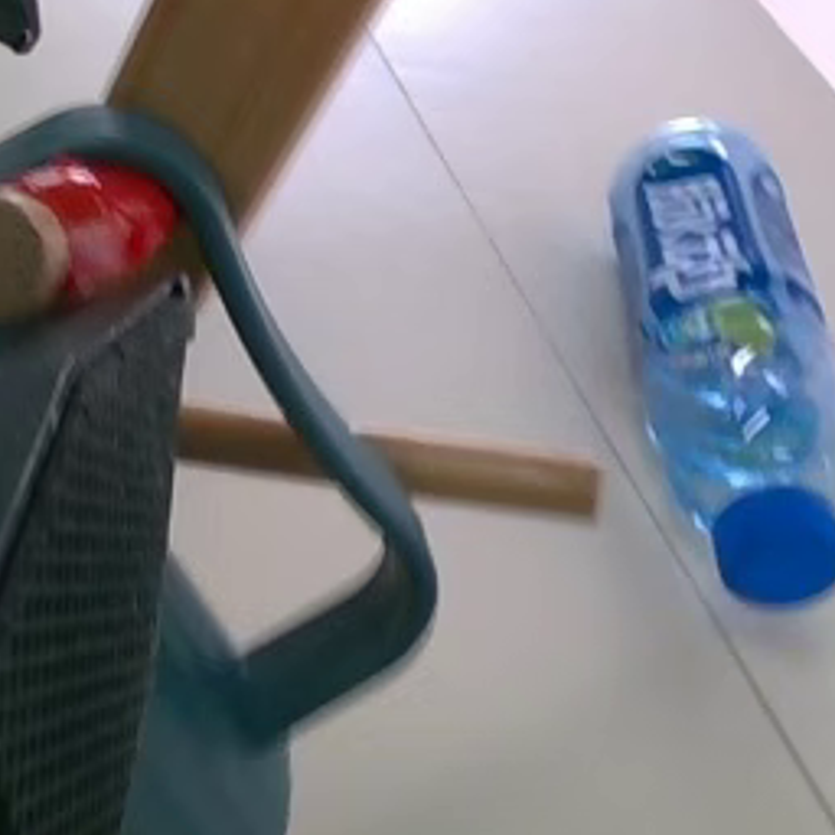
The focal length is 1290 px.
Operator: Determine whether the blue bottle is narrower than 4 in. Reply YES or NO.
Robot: YES
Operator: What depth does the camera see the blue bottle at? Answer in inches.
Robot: 16.4 in
